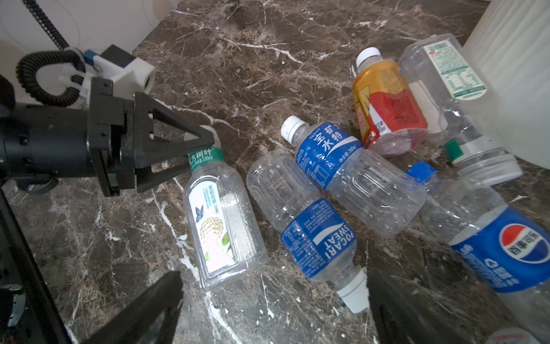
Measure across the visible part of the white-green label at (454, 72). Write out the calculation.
Real size ≈ 7.5 cm
Edge pixels: (432, 43), (474, 98)
Size in the image = √((474 - 432)² + (98 - 43)²) = 69 px
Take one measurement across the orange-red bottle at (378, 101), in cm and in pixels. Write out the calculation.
Real size ≈ 13.5 cm
Edge pixels: (357, 58), (404, 152)
Size in the image = √((404 - 357)² + (152 - 58)²) = 105 px
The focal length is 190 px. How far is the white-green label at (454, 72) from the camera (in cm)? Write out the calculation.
Distance from the camera = focal length × real size / size in the image = 190 × 7.5 / 69 = 20.7 cm
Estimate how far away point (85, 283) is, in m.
0.271
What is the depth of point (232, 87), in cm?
34.2
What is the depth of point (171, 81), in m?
0.381
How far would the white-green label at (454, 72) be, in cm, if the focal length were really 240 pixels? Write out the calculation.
Distance from the camera = focal length × real size / size in the image = 240 × 7.5 / 69 = 26.1 cm
